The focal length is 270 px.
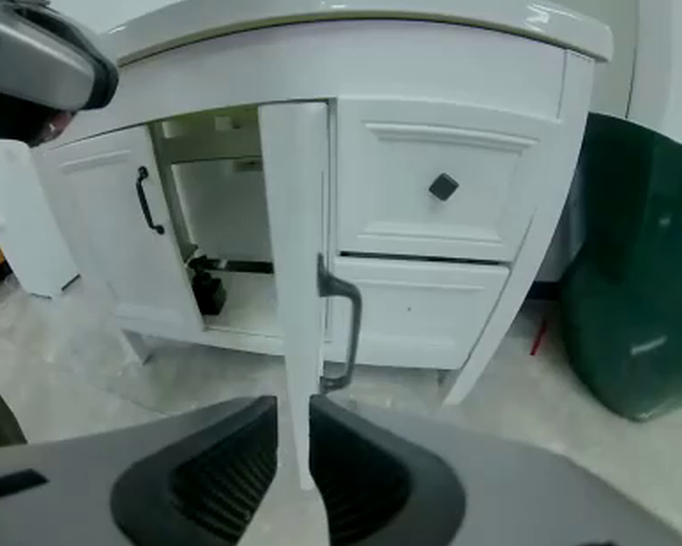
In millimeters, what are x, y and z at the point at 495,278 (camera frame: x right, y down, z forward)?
(260, 10, 431)

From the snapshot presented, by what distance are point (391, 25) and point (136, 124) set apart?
15.22 inches

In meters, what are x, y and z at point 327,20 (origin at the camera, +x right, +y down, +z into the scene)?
(-0.002, -0.289, 0.237)

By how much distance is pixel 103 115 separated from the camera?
0.284 m

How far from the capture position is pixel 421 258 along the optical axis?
0.438m

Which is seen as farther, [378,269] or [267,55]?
[378,269]

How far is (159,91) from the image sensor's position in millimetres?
275

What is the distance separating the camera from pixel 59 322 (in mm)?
737

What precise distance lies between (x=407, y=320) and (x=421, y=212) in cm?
21.7

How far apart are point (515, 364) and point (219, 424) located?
0.957 m

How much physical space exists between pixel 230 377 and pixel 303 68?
74.7 centimetres

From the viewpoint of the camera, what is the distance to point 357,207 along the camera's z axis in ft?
1.226

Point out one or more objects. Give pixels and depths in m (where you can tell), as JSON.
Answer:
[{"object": "green bin", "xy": [675, 260]}, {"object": "door", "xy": [295, 260]}, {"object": "black handle", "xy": [142, 198], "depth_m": 0.366}]

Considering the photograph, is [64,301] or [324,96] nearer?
[324,96]

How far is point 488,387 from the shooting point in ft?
2.368

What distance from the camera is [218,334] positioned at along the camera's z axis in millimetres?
578

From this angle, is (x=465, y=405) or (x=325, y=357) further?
(x=465, y=405)

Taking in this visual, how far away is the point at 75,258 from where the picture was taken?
0.458 metres
